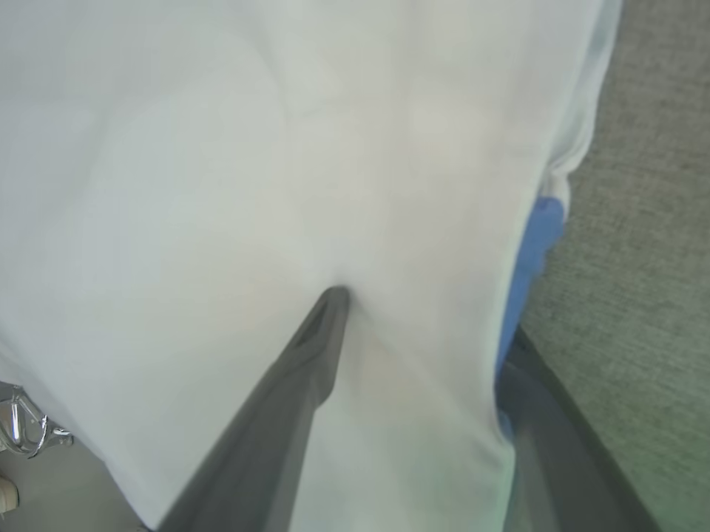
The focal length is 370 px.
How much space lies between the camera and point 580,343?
0.247ft

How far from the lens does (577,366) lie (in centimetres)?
7.6

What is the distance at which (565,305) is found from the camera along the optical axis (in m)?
0.076

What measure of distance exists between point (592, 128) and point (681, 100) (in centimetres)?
1.6

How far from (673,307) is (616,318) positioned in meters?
0.011

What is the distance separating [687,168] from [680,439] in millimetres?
57

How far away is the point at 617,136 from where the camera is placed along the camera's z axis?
0.218 feet

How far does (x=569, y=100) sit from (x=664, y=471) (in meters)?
0.083

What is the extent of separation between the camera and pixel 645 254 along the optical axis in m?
0.067

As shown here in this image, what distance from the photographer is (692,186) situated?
0.061 meters

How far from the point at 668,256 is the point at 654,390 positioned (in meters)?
0.029

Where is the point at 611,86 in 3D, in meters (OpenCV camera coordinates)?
(0.051, -0.036, 0.066)

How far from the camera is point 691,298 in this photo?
0.064m

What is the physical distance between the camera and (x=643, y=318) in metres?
0.068

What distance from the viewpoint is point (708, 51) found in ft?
0.188

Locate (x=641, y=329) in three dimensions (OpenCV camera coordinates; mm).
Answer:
(60, 13, 69)

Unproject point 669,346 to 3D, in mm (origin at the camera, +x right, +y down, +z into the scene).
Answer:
(64, 17, 67)
